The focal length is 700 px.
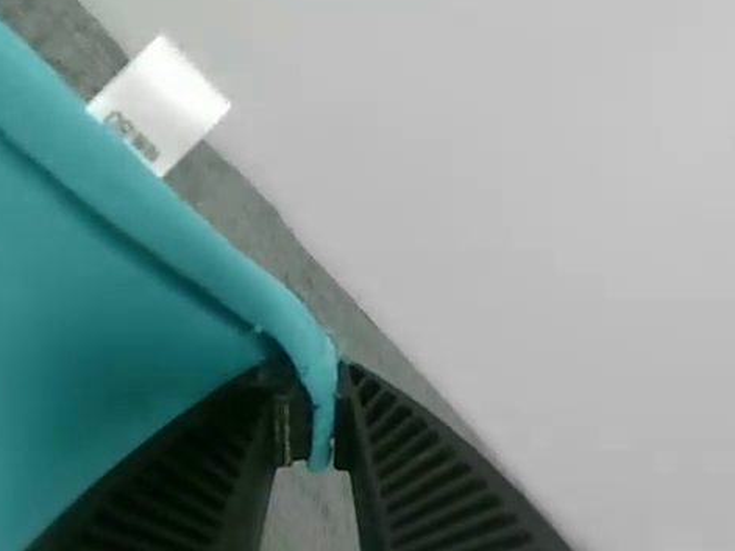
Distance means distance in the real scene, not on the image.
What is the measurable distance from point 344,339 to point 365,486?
0.910ft

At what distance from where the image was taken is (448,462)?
0.10 m

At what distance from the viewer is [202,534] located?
0.284 feet

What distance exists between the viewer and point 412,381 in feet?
1.36

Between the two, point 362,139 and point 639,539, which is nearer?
point 362,139

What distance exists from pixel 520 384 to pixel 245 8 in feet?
0.87

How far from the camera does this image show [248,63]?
0.32m

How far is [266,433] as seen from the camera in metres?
0.11

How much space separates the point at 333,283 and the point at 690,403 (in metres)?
0.21

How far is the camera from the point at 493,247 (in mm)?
368

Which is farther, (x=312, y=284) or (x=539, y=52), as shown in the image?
(x=312, y=284)

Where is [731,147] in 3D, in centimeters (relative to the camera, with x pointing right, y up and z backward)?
(15.5, 5.5, -30.0)

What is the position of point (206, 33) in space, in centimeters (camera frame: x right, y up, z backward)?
(-7.3, 11.0, -31.7)

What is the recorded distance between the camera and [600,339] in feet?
1.28

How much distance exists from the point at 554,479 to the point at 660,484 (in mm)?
66

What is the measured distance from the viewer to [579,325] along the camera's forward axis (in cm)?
38.8

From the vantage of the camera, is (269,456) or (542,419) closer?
(269,456)
